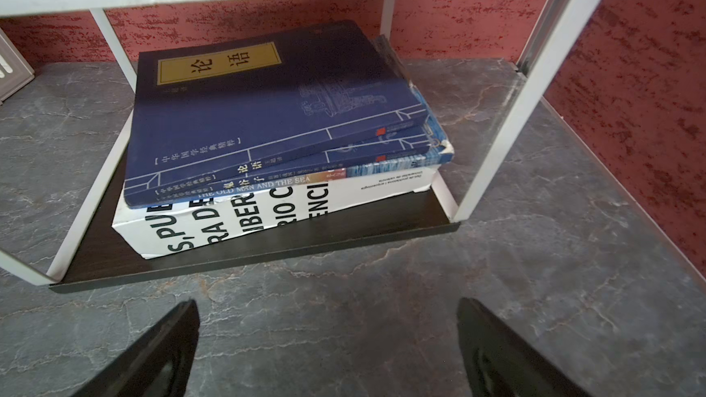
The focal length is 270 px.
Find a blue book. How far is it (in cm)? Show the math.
Position in the image: (243, 106)
Edges: (131, 132), (382, 59)
Span in the image = sqrt((382 - 131)^2 + (132 - 59)^2) = 261 px
Real span: about 18.2 cm
Depth = focal length * real span / span in the image = 270 * 18.2 / 261 = 18.8 cm
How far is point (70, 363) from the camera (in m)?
0.162
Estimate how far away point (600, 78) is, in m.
0.329
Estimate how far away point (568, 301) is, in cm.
17.9
